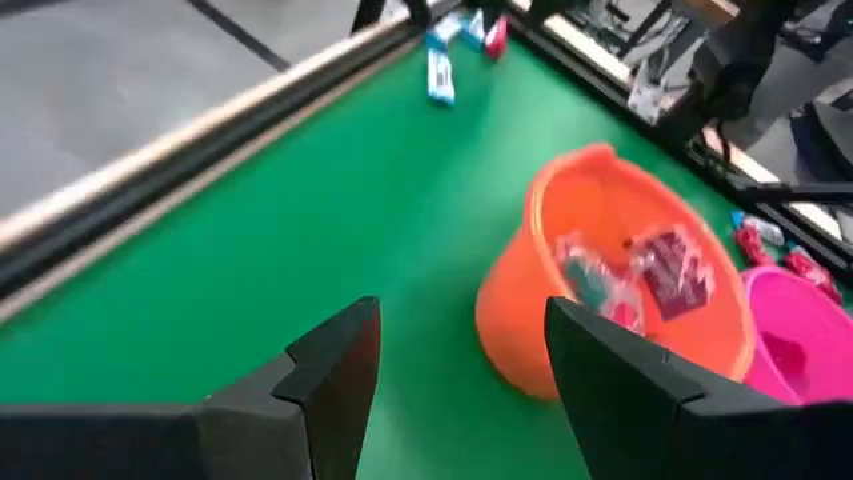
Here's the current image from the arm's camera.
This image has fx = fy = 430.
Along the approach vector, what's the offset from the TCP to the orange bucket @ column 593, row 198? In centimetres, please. 22.1 centimetres
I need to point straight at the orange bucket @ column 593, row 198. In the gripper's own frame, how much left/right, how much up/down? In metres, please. 0.113 metres right; 0.023 metres down
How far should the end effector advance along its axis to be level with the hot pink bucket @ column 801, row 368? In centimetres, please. 21.9 centimetres
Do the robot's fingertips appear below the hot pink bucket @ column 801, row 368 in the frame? no
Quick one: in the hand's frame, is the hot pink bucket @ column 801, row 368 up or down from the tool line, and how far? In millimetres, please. 175 millimetres down
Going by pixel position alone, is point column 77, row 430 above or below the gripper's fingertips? below
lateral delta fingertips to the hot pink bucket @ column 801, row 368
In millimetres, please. 315 millimetres right
